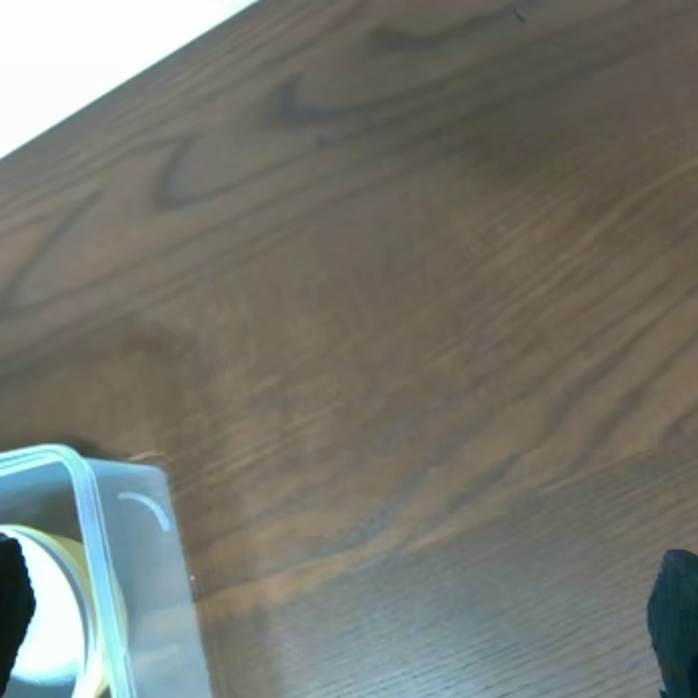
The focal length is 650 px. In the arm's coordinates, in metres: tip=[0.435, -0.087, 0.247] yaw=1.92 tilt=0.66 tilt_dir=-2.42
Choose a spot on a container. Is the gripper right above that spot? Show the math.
Container: pixel (93, 502)
Spot straight below the gripper: (468, 513)
Offset right in the picture ~ -0.155 m
Offset up in the picture ~ 0.006 m
Picture right, in the arm's axes = (cos(yaw), sin(yaw)) = (cos(1.92), sin(1.92)) = (-0.342, 0.940)
Picture up, in the arm's axes = (-sin(yaw), cos(yaw)) = (-0.940, -0.342)
Move = offset right * picture right + offset up * picture up = -0.155 * (-0.342, 0.940) + 0.006 * (-0.940, -0.342) = (0.047, -0.148) m
Goal = tip + move = (0.435, -0.087) + (0.047, -0.148) = (0.482, -0.235) m
Length of the move = sqrt(0.047**2 + (-0.148)**2) = 0.155 m
Lined up (within 0.02 m)? 0.155 >= 0.02, so no
